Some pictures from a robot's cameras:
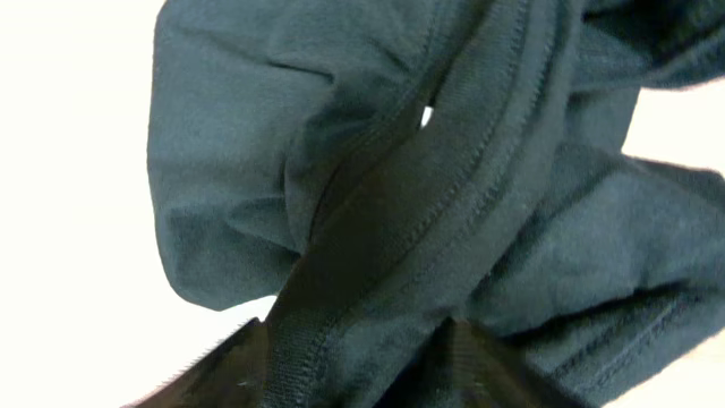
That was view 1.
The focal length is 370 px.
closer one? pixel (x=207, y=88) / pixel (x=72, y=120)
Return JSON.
{"answer": "pixel (x=207, y=88)"}
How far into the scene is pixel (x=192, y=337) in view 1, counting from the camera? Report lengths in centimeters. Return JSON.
{"answer_cm": 21.1}
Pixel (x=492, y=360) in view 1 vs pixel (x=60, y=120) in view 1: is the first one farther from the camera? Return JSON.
{"answer": false}
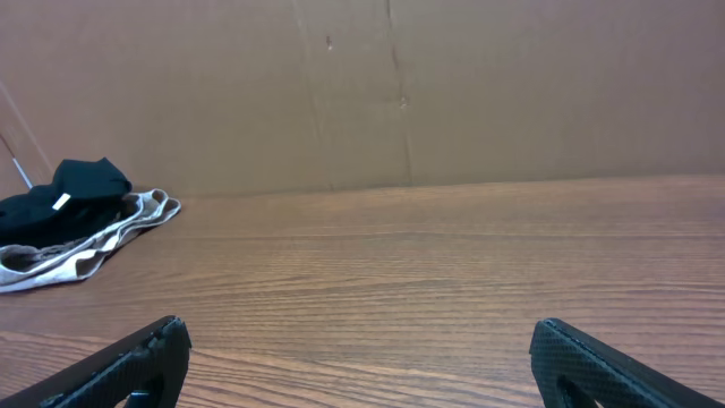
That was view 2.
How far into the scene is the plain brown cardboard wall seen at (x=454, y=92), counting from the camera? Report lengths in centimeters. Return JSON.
{"answer_cm": 57.0}
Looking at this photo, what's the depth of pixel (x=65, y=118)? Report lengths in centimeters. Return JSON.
{"answer_cm": 75.7}
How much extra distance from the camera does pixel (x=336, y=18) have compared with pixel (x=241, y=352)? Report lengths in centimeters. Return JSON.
{"answer_cm": 20.8}
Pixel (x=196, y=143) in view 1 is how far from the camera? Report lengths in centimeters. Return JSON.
{"answer_cm": 14.1}
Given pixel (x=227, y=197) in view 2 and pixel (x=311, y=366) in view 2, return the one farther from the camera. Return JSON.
{"answer": "pixel (x=227, y=197) in view 2"}
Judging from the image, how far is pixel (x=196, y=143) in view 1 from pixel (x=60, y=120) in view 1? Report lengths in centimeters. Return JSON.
{"answer_cm": 11.0}
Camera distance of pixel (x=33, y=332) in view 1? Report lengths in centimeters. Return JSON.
{"answer_cm": 21.1}
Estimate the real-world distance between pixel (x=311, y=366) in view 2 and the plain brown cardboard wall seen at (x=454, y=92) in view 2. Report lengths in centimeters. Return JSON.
{"answer_cm": 44.4}
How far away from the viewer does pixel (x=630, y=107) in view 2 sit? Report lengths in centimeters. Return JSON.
{"answer_cm": 52.3}
